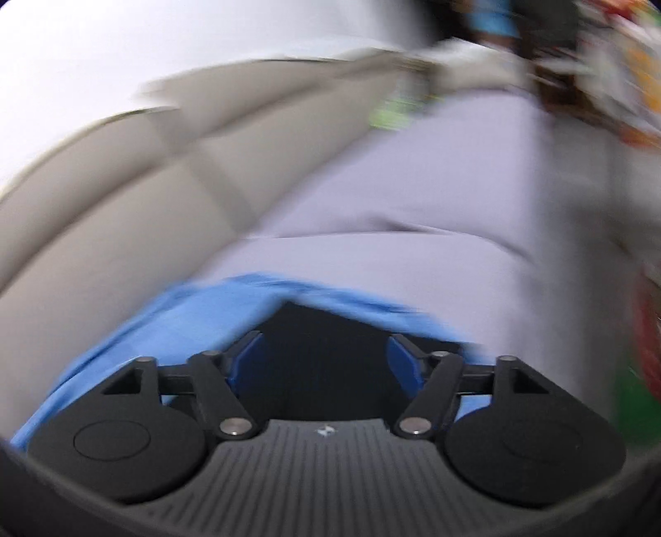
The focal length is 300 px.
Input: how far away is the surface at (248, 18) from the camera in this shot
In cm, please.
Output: About 95.3cm.
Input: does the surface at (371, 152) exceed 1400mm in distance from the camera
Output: No
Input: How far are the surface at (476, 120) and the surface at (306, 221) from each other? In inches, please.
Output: Best guess: 22.2in.
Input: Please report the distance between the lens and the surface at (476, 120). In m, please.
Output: It's roughly 0.728m from the lens.
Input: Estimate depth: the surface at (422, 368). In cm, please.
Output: Estimated at 8.9cm.
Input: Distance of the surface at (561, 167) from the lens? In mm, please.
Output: The surface at (561, 167) sits about 1220mm away.
